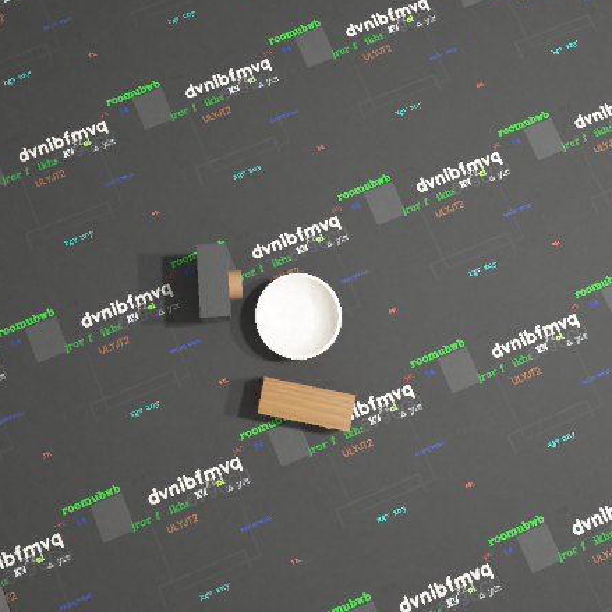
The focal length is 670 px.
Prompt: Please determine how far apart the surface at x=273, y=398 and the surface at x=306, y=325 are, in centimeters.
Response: Approximately 8 cm

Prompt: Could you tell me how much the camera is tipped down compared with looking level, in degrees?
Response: Approximately 82 degrees

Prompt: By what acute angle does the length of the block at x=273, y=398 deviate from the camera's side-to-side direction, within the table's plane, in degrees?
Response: Approximately 11 degrees

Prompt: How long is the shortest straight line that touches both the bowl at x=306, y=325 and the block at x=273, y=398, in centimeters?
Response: Approximately 2 cm

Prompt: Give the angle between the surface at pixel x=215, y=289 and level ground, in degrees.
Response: Approximately 0 degrees

